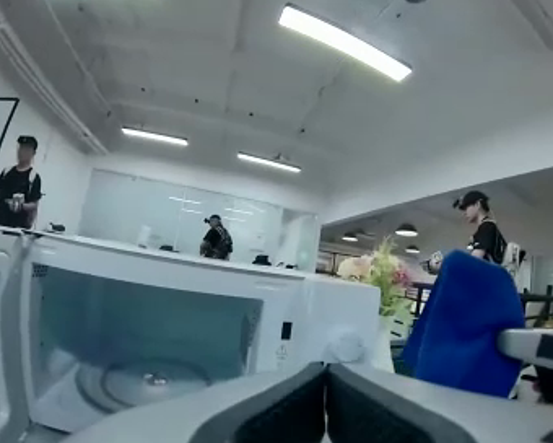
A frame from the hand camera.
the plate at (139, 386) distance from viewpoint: 1.1 feet
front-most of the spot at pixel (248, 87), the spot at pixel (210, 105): the spot at pixel (248, 87)
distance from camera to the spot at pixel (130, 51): 10.6 feet
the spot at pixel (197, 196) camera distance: 17.4 feet
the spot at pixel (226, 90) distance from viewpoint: 13.2 feet
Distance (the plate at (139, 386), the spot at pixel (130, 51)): 14.9 feet
